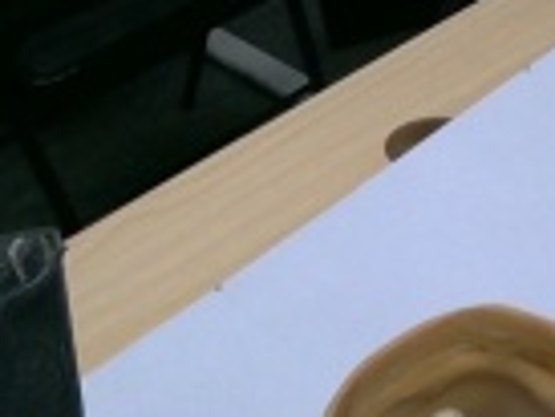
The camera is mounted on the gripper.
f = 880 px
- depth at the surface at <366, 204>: 390mm
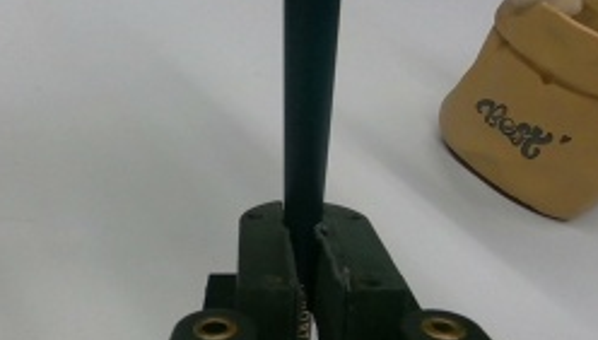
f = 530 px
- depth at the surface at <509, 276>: 202mm
